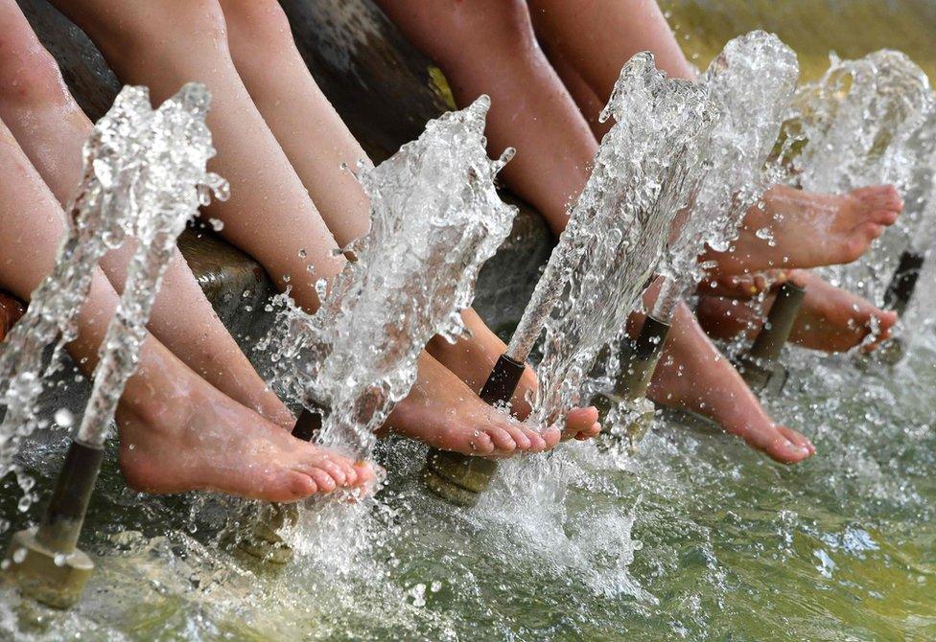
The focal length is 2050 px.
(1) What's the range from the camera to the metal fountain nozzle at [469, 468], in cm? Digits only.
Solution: 171.1
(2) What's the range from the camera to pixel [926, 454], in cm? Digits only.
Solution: 224.3
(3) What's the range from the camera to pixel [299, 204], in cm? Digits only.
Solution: 168.9
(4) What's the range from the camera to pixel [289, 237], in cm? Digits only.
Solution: 169.6
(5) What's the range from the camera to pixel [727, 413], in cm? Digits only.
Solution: 209.1
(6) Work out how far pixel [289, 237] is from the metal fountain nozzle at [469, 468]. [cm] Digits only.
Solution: 24.4
